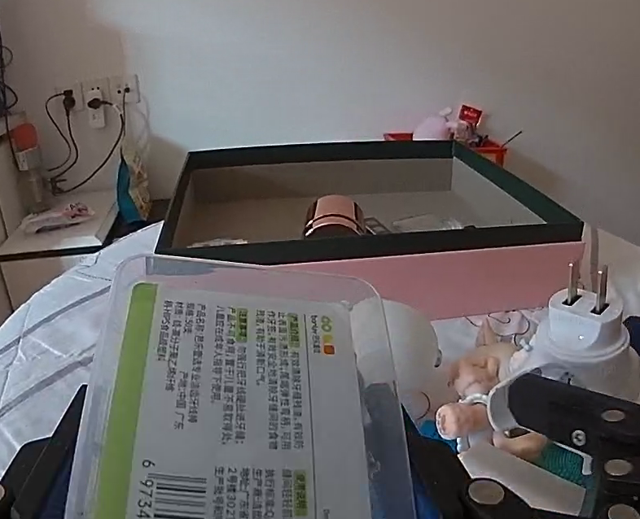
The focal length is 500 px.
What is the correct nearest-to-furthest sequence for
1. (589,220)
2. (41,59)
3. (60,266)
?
(60,266) → (41,59) → (589,220)

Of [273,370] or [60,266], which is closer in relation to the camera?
[273,370]

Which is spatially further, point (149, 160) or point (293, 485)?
point (149, 160)

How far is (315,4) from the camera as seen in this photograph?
1.32m

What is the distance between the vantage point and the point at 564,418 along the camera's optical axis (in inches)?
5.22

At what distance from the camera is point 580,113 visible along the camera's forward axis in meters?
1.62

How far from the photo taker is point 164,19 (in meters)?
1.25

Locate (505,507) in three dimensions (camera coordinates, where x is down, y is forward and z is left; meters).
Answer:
(0.041, 0.074, -0.033)

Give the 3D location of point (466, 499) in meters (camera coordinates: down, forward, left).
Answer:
(0.041, 0.078, -0.027)

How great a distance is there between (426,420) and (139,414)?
0.504 ft

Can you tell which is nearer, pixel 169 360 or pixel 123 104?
pixel 169 360

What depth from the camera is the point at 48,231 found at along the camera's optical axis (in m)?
1.14

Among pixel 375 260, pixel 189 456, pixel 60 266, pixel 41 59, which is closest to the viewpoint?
pixel 189 456

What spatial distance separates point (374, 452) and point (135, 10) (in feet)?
4.74

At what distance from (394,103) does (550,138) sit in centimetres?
62.2

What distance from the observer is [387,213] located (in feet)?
1.51

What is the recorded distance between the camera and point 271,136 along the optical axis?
4.753 ft

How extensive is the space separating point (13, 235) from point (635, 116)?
2206 mm

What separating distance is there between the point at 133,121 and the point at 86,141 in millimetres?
150

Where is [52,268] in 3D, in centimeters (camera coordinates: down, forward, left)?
(2.0, 109.2, 64.3)

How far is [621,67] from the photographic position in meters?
1.58

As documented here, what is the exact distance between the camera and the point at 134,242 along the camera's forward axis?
0.41m

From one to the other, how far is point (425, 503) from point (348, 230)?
0.818ft
